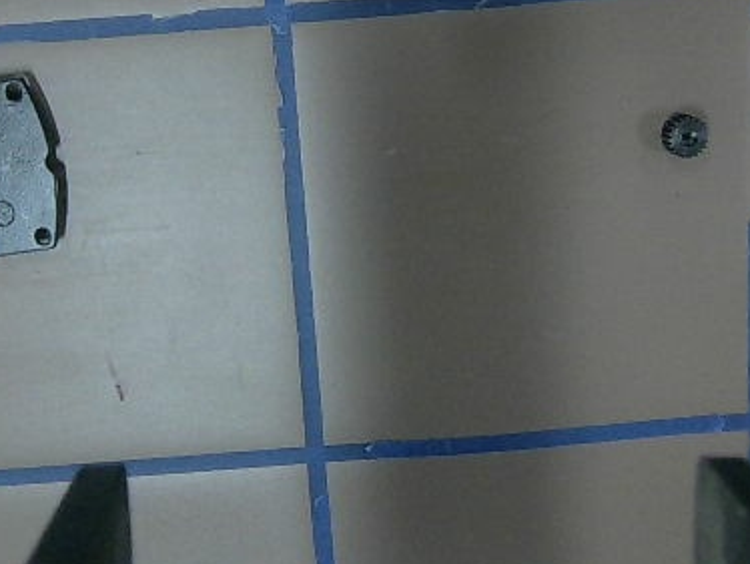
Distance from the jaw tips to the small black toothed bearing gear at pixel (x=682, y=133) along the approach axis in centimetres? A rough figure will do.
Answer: About 32 cm.
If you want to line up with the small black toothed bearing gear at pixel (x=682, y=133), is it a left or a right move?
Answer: Right, that's it.
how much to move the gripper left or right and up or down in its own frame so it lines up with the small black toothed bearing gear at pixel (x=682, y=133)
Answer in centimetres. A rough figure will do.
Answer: Go 16 cm right and 3 cm up.
